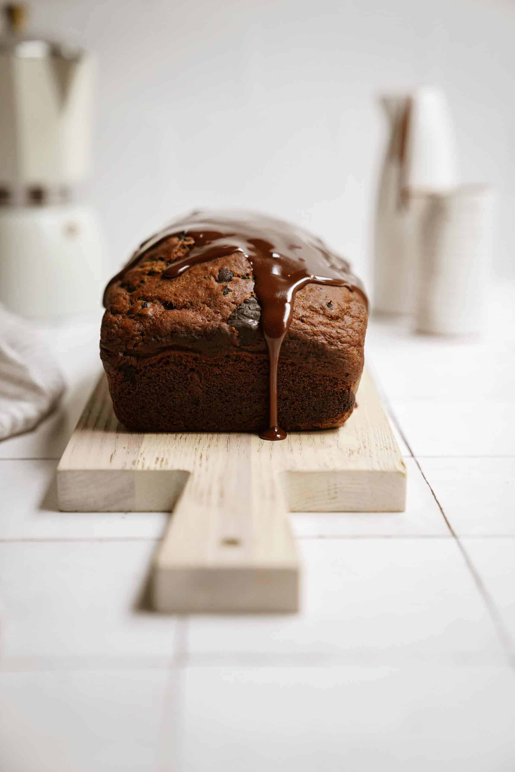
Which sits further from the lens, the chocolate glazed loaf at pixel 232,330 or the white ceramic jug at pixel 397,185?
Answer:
The white ceramic jug
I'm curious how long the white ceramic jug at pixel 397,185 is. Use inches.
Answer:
~6.1 inches
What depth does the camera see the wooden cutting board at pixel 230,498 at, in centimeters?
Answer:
~43.9 centimeters
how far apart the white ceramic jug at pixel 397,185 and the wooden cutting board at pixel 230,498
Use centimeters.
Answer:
~37.1 centimeters
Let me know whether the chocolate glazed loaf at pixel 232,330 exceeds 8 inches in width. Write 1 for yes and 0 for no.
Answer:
0
